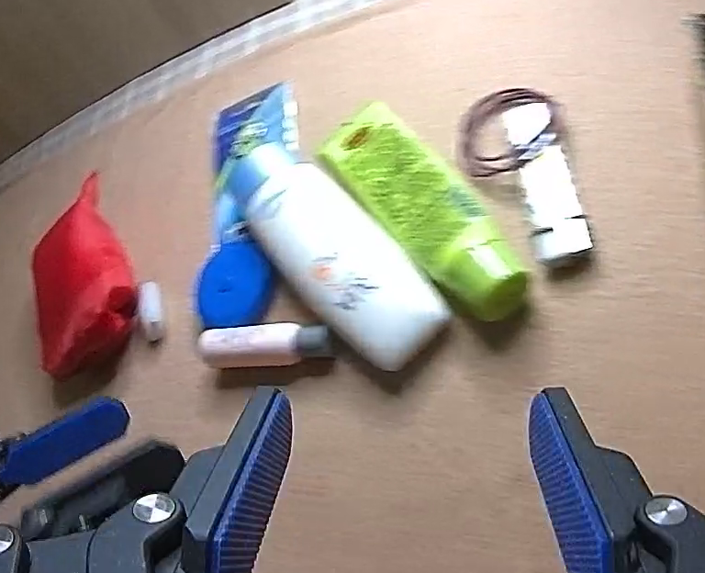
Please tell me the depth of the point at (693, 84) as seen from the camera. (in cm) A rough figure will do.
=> 22 cm
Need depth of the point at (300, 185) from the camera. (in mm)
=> 279 mm
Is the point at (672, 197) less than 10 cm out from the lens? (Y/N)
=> N
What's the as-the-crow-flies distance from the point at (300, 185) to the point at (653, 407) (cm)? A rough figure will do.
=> 19 cm
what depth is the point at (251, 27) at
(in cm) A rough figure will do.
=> 42 cm
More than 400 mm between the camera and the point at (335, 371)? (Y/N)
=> N
